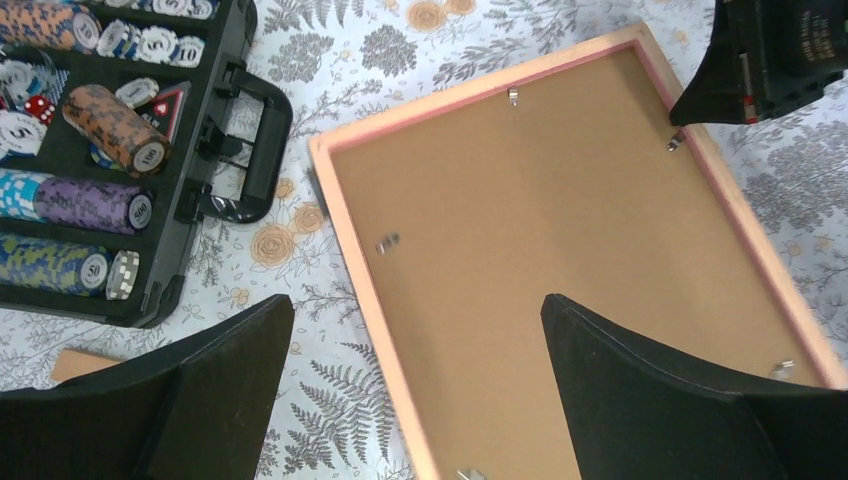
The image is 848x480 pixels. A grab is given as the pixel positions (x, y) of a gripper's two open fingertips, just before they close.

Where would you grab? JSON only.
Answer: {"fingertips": [[96, 163], [154, 112]]}

